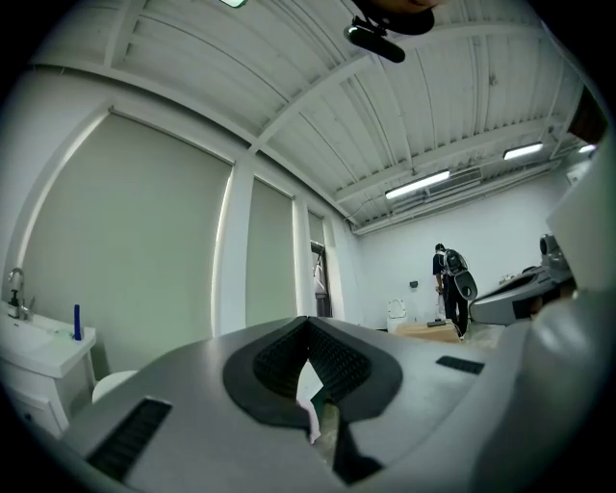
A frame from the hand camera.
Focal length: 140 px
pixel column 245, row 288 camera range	1.30 m
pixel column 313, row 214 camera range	2.69 m
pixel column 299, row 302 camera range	1.73 m
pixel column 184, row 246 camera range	0.96 m
